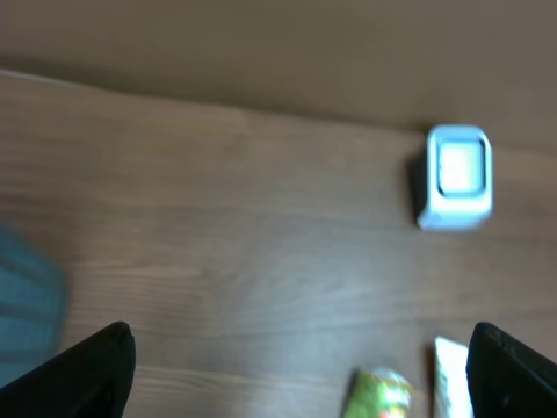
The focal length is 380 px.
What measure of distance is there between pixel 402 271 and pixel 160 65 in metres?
0.448

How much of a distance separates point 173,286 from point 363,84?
37.6 centimetres

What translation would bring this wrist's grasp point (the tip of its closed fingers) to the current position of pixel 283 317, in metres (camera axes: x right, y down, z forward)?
(0.004, 0.106, 0.391)

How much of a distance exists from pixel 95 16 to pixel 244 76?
19.6cm

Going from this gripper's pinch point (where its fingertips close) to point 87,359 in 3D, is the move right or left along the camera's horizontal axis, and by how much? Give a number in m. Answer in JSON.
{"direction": "left", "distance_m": 0.043}

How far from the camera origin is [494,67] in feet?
1.530

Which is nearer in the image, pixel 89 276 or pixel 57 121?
pixel 89 276

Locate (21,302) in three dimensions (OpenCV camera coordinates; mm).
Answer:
(-226, 82, 339)

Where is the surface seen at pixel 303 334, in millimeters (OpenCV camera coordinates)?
(32, 161, 480)

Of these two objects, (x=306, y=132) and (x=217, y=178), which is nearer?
(x=217, y=178)

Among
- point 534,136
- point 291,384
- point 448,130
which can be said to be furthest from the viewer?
point 534,136

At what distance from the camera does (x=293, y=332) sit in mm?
480

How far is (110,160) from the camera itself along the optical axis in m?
0.543

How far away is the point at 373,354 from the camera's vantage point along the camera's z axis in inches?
18.82

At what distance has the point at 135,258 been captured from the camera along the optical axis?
1.630 feet

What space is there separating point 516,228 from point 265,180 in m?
0.394

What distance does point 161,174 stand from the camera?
0.542 m

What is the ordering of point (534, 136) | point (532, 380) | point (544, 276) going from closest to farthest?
1. point (532, 380)
2. point (544, 276)
3. point (534, 136)

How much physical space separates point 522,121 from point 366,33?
301 mm

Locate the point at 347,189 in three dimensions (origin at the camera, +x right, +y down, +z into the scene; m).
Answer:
(0.103, -0.029, 0.559)

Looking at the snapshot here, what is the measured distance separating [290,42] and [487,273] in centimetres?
42.3

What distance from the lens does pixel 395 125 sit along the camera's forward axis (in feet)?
1.989

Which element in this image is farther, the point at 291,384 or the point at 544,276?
the point at 544,276

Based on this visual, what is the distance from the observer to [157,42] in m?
0.499

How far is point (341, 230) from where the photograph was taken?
0.536 m

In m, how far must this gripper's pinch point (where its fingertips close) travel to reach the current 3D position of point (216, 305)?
0.408

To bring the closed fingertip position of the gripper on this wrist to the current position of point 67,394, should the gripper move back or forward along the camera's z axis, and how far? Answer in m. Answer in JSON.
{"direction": "back", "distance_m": 0.022}
